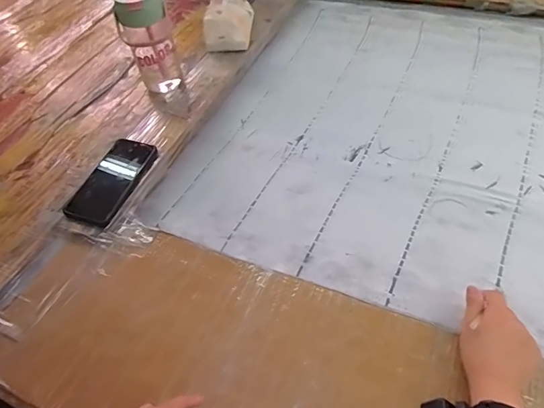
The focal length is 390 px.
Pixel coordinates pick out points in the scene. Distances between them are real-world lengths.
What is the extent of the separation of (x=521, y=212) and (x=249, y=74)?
589 millimetres

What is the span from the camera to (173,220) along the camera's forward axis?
2.135 ft

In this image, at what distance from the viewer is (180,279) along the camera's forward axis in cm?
53.8

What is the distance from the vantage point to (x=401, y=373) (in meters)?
0.435

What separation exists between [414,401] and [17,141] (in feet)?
2.549

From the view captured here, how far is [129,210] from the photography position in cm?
61.2

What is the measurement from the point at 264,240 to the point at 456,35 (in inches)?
27.41

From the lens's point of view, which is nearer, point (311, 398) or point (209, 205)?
point (311, 398)

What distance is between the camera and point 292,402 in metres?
0.429

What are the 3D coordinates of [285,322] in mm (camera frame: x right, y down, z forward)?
(17, 147, 487)

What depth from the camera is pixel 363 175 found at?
0.671m

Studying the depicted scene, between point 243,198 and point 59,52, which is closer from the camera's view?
point 243,198

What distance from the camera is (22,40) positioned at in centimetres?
98.7

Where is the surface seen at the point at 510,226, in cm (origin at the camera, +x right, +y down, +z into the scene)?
(35.3, 3.3, 58.1)

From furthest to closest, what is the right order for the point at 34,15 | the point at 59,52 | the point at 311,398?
1. the point at 34,15
2. the point at 59,52
3. the point at 311,398

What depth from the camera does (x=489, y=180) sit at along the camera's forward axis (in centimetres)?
63.6

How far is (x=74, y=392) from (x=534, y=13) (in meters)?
1.168

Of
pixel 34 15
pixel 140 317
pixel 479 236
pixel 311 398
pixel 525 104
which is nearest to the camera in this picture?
pixel 311 398

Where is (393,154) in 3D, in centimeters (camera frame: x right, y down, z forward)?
(21.4, -8.7, 69.4)

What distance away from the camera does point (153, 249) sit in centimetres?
56.8

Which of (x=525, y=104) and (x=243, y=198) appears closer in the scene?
(x=243, y=198)

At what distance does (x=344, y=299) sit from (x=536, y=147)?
45.6 centimetres

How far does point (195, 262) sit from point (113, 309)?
12.2 cm
